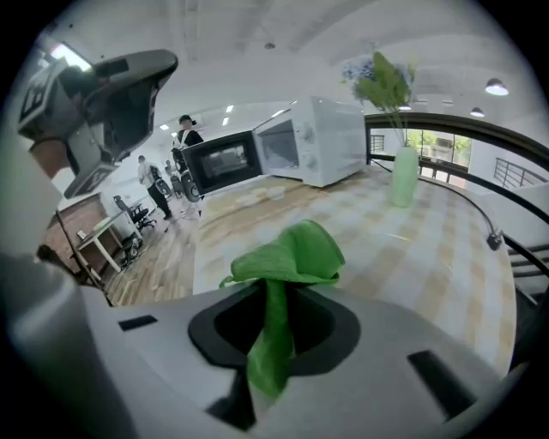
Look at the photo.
> From the camera, how far is the cloth @ [295, 253]?
11.1 cm
> Tell me the distance between the camera and pixel [352, 183].
37.5 cm
> Which object lies further away from the lens, pixel [217, 168] or pixel [277, 221]?
pixel [217, 168]
> Distance, the cloth @ [295, 253] to pixel [165, 216]?
396.1 cm
